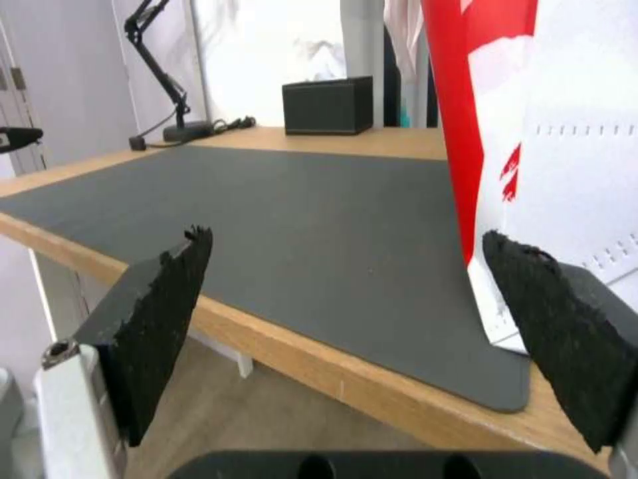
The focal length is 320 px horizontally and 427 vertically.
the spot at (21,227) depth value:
47.1 cm
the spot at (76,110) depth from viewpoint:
107.6 cm
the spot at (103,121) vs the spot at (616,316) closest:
the spot at (616,316)
